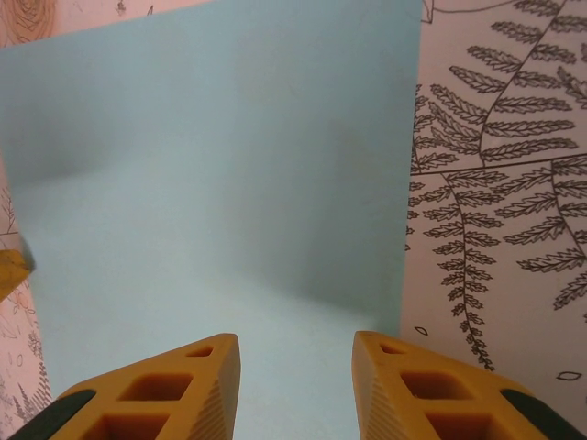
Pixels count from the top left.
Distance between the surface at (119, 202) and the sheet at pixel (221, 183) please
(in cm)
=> 5.3 centimeters
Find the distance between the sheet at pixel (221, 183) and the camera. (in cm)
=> 11.4 centimeters
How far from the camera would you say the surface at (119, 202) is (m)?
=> 0.141 meters
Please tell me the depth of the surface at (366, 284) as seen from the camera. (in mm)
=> 97 millimeters
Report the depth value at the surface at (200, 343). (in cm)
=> 8.4 centimeters
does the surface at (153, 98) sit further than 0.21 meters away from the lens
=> No
